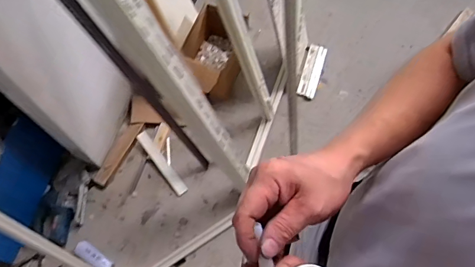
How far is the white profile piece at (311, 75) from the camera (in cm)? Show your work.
Edge pixels: (318, 45), (305, 98)
Real size ≈ 25.9 cm
Size in pixels = √((318 − 305)² + (98 − 45)²) = 55 px
Focal length ≈ 380 px
Distance from the camera = focal length × real size / size in pixels = 380 × 25.9 / 55 = 178.9 cm
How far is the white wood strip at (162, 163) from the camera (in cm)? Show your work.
Edge pixels: (139, 133), (183, 193)
Real size ≈ 31.7 cm
Size in pixels = √((183 − 139)² + (193 − 133)²) = 74 px
Distance from the camera = focal length × real size / size in pixels = 380 × 31.7 / 74 = 162.8 cm
